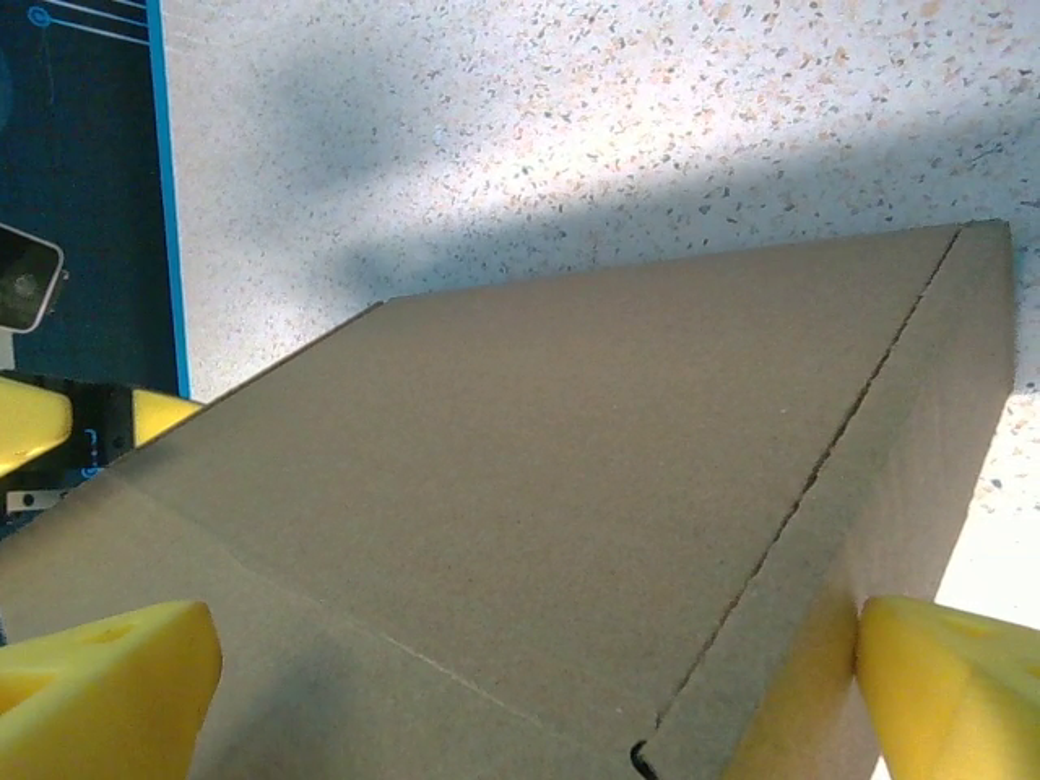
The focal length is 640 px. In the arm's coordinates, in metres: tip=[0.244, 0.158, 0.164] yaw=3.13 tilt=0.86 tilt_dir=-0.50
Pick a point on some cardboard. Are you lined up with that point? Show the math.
Cardboard: pixel (538, 489)
Spot straight below the gripper: (531, 632)
Error right in the picture ≈ -0.020 m
Error up in the picture ≈ 0.014 m
Picture right, in the arm's axes = (cos(yaw), sin(yaw)) = (cos(3.13), sin(3.13)) = (-1.000, 0.012)
Picture up, in the arm's axes = (-sin(yaw), cos(yaw)) = (-0.012, -1.000)
Move = error right * picture right + error up * picture up = -0.020 * (-1.000, 0.012) + 0.014 * (-0.012, -1.000) = (0.020, -0.014) m
Target = tip + move = (0.244, 0.158) + (0.020, -0.014) = (0.264, 0.144) m
Distance to move = sqrt(0.020^2 + (-0.014)^2) = 0.024 m
Lined up (within 0.02 m)? 0.024 >= 0.02, so no
